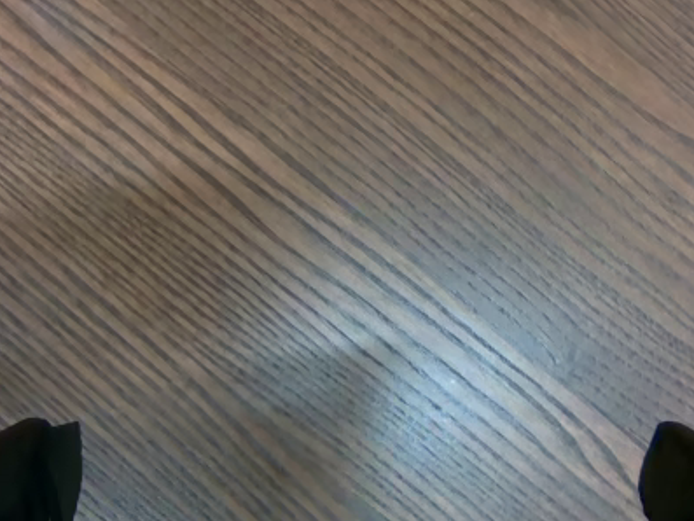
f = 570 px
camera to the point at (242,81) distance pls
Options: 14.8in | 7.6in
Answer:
7.6in
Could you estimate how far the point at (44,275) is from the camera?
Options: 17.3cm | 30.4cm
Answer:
17.3cm
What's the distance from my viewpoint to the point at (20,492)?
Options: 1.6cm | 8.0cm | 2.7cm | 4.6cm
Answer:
8.0cm
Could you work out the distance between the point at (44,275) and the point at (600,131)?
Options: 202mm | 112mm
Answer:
202mm
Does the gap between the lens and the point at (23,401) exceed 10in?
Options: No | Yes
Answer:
No
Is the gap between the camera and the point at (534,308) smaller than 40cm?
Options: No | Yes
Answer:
Yes
